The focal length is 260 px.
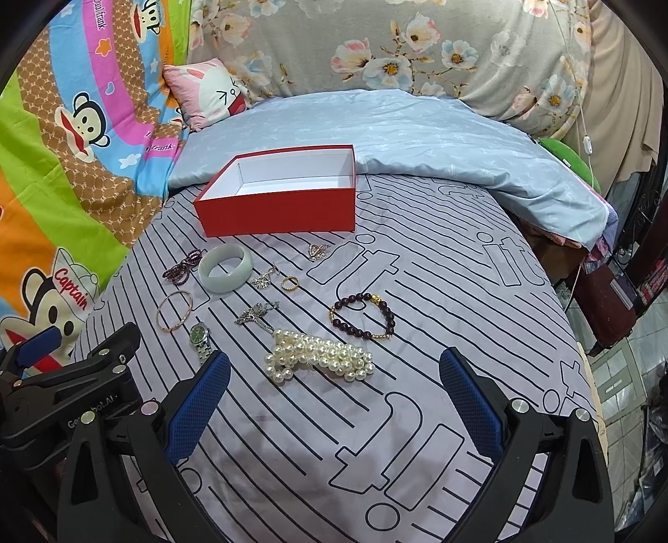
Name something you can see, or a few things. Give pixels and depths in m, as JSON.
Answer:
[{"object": "red box", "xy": [292, 209], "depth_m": 0.325}, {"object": "bed", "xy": [417, 439], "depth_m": 0.172}]

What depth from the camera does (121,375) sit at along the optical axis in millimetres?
76

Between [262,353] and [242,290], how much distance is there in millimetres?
88

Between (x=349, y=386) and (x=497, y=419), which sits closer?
(x=497, y=419)

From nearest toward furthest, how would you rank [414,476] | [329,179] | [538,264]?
[414,476]
[538,264]
[329,179]

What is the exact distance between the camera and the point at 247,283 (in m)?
0.295

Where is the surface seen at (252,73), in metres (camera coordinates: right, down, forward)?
(-0.385, -0.968, 0.872)

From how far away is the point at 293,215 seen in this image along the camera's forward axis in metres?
0.332

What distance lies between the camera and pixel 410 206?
384 mm

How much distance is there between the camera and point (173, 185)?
48.6cm

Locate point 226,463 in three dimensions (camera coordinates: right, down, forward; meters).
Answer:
(-0.090, 0.151, 0.160)

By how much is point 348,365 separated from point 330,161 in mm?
379

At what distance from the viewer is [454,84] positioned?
32.87 inches

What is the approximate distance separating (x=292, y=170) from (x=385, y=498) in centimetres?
50.8

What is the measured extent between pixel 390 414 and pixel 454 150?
57.0 centimetres

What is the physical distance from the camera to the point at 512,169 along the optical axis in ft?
1.505

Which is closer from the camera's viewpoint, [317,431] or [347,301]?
[317,431]

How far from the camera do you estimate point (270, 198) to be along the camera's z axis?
312 mm
